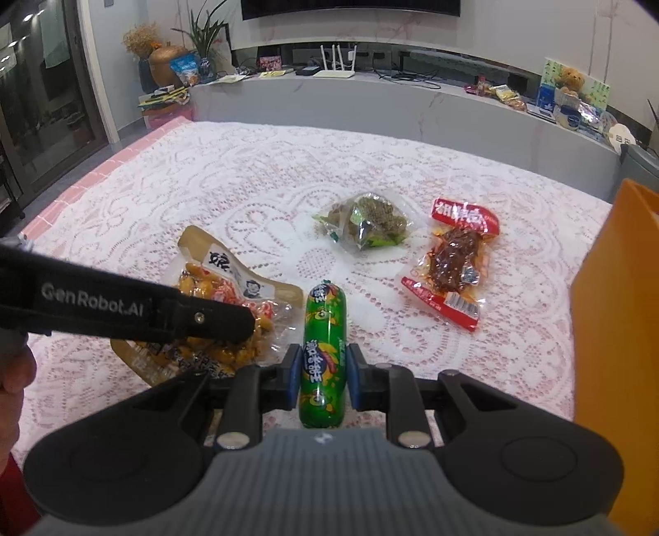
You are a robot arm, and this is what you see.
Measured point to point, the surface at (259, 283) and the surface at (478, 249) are 174 millimetres apart.
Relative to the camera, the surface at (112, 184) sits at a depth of 393 millimetres.
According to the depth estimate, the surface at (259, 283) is 171 millimetres from the camera.
